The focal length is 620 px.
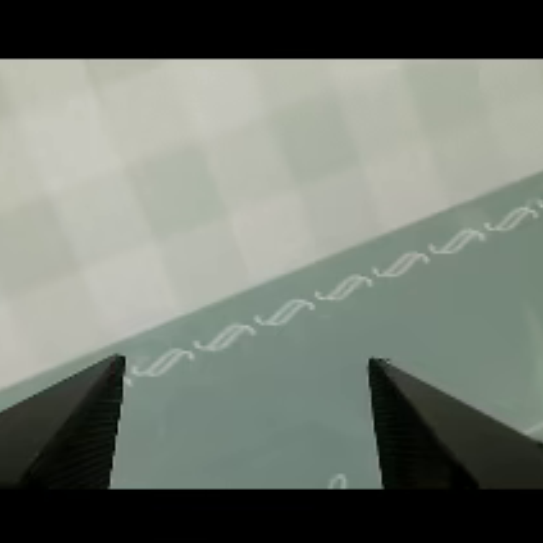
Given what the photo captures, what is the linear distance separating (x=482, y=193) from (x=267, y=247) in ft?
0.408

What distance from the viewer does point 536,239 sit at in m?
0.351

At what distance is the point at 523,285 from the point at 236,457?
18.7 centimetres

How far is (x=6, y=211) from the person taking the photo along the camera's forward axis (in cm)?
29.5

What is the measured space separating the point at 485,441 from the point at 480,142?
0.941 ft

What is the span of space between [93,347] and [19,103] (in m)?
0.123

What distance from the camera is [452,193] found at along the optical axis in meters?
0.340

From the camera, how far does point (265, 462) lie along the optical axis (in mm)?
327

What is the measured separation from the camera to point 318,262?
1.076 ft

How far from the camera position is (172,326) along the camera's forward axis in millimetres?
315

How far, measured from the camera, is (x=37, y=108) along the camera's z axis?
29.5 cm

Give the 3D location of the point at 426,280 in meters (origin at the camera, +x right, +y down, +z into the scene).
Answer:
(0.085, 0.005, 0.340)

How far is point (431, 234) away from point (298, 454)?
14.0 cm

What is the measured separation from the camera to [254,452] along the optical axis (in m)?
0.326

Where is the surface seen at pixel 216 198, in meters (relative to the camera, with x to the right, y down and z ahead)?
(-0.028, -0.037, 0.315)

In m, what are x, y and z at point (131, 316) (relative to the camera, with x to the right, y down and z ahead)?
(-0.071, 0.023, 0.310)

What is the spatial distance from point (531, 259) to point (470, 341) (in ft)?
0.192

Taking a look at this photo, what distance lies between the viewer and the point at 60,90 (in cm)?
29.6
